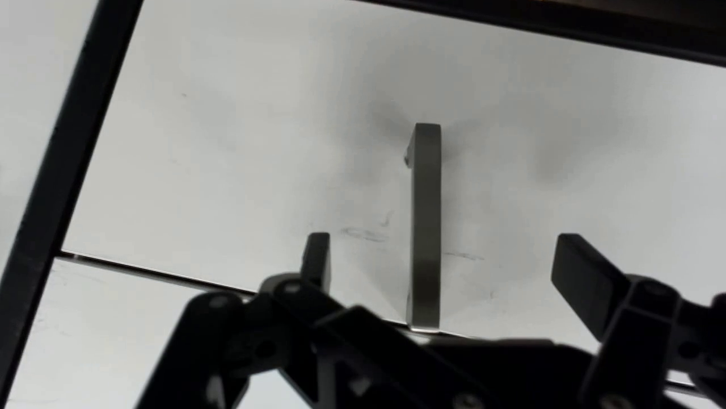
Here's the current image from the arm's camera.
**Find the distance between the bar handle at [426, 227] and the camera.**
About 7.1 inches.

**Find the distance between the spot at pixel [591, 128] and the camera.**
About 8.5 inches.

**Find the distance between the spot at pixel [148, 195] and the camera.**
About 8.3 inches.

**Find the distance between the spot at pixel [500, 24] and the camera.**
About 8.9 inches.

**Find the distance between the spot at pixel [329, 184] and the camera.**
About 8.3 inches.

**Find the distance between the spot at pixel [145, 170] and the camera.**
About 8.3 inches.

